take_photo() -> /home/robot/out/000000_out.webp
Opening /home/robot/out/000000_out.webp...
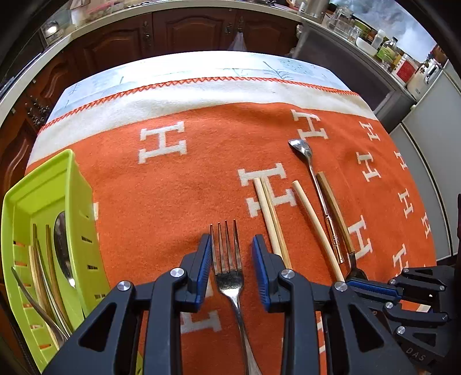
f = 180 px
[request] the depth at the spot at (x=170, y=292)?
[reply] Seen from the camera, the spot at (x=170, y=292) lies at a depth of 0.065m.
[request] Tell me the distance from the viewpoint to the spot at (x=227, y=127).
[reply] By my estimate, the spot at (x=227, y=127) is 0.175m from the camera.
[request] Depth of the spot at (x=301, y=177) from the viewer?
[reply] Along the camera's viewing axis, the spot at (x=301, y=177) is 0.164m out.
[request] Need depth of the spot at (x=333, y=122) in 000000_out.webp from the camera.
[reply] The estimated depth of the spot at (x=333, y=122) in 000000_out.webp from the camera is 0.216m.
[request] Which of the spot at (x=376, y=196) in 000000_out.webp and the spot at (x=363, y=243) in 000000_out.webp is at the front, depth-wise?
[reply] Between the spot at (x=376, y=196) in 000000_out.webp and the spot at (x=363, y=243) in 000000_out.webp, the one closer to the camera is the spot at (x=363, y=243) in 000000_out.webp.
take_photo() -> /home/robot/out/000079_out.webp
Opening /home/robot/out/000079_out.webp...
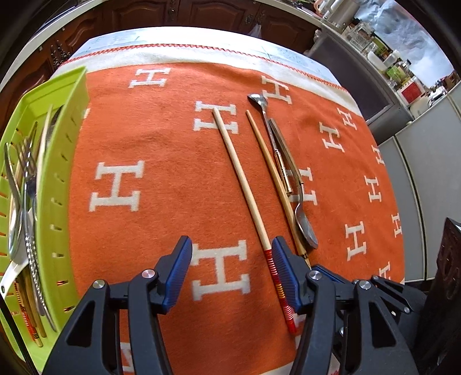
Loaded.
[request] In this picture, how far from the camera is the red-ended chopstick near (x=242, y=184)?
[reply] The red-ended chopstick near (x=242, y=184) appears at a camera distance of 0.156m.
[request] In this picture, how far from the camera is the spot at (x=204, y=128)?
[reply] The distance between the lens and the spot at (x=204, y=128) is 0.167m.
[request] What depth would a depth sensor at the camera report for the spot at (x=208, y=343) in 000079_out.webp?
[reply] The distance between the lens and the spot at (x=208, y=343) in 000079_out.webp is 0.107m.
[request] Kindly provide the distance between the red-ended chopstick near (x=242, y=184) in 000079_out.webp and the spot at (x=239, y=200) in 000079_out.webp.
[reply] The actual distance between the red-ended chopstick near (x=242, y=184) in 000079_out.webp and the spot at (x=239, y=200) in 000079_out.webp is close to 0.014m.
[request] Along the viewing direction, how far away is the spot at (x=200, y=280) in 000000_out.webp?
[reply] The camera sees the spot at (x=200, y=280) in 000000_out.webp at a depth of 0.077m.
